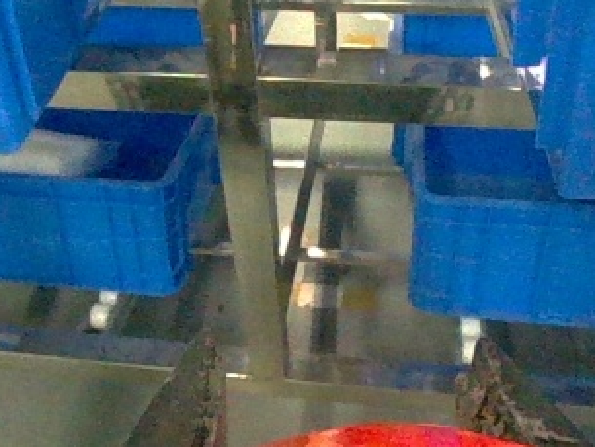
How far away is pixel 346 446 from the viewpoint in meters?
0.080

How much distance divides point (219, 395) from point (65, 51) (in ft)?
1.721

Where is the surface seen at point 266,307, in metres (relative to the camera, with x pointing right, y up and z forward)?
(-0.031, -0.083, 0.786)

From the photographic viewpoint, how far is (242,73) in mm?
575

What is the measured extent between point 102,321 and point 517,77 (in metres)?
0.591

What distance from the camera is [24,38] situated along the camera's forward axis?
0.483 m

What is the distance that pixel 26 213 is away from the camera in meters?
0.915

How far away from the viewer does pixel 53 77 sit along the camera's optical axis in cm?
54.2

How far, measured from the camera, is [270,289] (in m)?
0.766

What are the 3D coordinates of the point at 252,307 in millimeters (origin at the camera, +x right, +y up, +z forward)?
(-45, -84, 791)

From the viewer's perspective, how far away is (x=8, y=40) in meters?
0.460

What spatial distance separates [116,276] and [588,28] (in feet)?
2.289

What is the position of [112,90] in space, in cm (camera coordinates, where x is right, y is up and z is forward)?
(-14.4, 10.3, 60.2)

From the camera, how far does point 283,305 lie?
2.631 feet

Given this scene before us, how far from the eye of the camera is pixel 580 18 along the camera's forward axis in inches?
15.02
